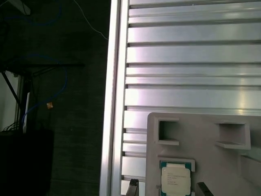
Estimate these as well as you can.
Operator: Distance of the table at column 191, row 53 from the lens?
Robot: 28.6 cm
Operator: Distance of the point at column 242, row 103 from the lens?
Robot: 27.8 cm
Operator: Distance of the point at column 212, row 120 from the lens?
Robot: 27.4 cm
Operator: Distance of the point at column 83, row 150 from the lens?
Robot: 117.9 cm
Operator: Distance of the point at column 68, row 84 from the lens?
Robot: 121.5 cm
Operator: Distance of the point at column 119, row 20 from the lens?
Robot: 29.7 cm
